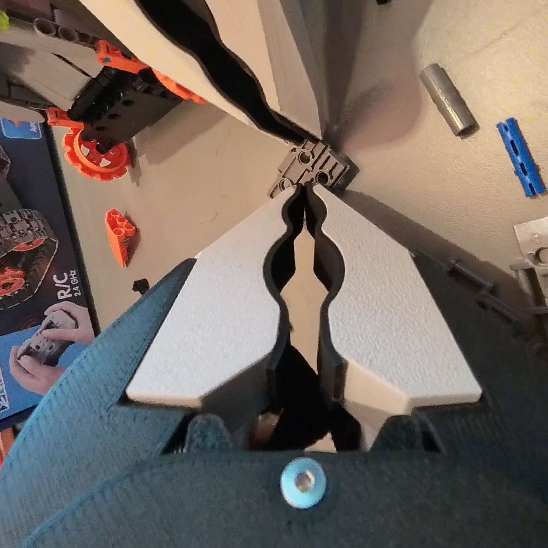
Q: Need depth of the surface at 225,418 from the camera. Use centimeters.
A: 7.2
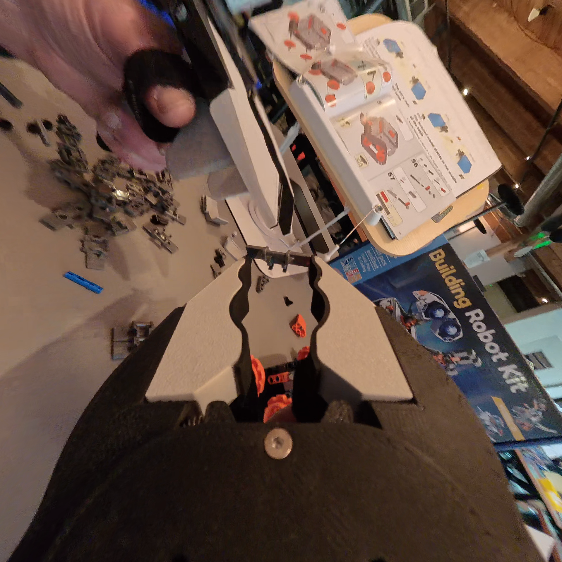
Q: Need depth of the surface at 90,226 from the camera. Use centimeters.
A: 19.7
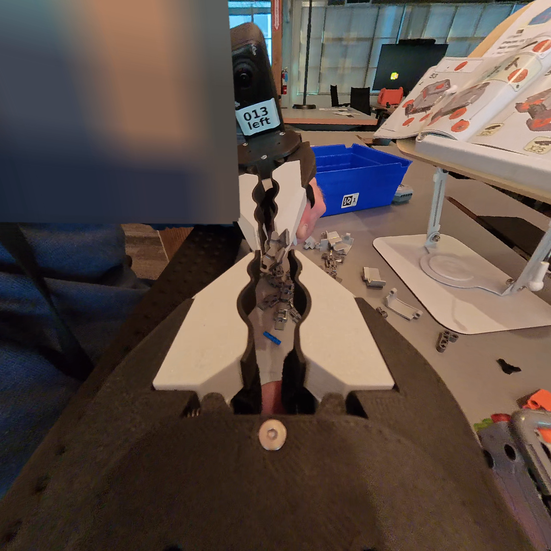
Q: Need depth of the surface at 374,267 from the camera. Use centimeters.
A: 38.2
